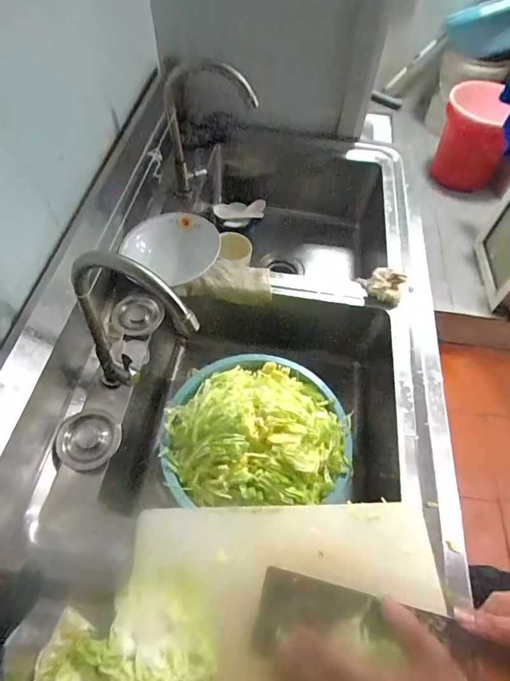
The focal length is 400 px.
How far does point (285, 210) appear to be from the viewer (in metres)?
1.043

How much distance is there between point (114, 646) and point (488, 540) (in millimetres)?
1158

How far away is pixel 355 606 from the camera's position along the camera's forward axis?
0.398m

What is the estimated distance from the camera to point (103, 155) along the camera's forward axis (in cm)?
71.6

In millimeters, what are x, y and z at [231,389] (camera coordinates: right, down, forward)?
(-39, 79, 656)

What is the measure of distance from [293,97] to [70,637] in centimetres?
110.1

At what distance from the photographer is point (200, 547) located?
0.457 metres

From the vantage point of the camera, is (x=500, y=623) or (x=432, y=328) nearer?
(x=500, y=623)

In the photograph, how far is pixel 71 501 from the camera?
51.8cm

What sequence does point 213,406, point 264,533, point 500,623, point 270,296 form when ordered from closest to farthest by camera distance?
point 500,623 → point 264,533 → point 213,406 → point 270,296

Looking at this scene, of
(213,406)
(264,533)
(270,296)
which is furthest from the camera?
(270,296)

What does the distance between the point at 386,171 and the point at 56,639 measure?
909 mm

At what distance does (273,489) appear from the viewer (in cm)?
58.8

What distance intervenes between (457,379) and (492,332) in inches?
8.22

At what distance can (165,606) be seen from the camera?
415 mm

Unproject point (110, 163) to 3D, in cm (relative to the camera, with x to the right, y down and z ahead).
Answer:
(-25.9, -31.7, 72.5)

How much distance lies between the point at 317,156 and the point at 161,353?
1.820ft

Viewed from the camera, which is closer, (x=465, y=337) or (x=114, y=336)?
(x=114, y=336)

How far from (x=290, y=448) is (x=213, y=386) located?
16.8 cm

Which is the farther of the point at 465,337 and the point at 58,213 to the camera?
the point at 465,337

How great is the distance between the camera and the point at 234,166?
98.1 cm

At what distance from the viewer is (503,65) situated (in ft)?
4.503

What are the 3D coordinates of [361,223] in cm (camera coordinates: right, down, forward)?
(26.5, -29.2, 100.7)
